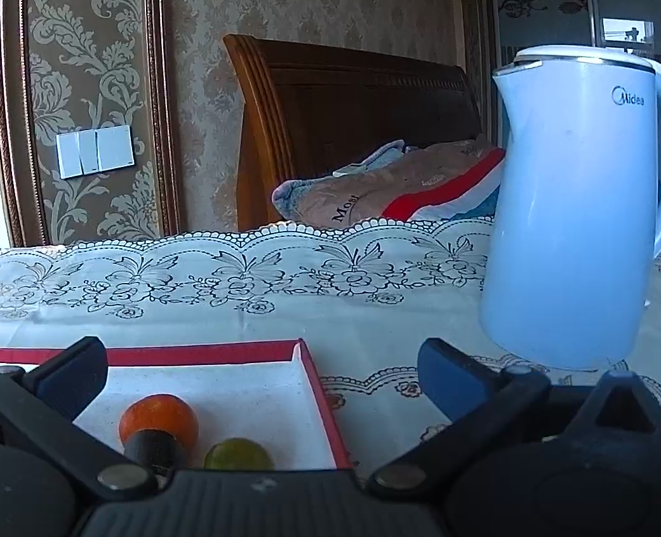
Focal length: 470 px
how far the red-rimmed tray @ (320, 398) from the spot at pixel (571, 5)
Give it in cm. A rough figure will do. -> Around 381cm
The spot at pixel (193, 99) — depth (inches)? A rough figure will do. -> Around 44in
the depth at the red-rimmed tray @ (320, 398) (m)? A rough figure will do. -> Around 0.26m
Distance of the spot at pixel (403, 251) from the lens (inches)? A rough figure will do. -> Around 23in
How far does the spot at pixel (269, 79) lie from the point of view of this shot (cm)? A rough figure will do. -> Around 121cm
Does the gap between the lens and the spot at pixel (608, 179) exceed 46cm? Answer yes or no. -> No
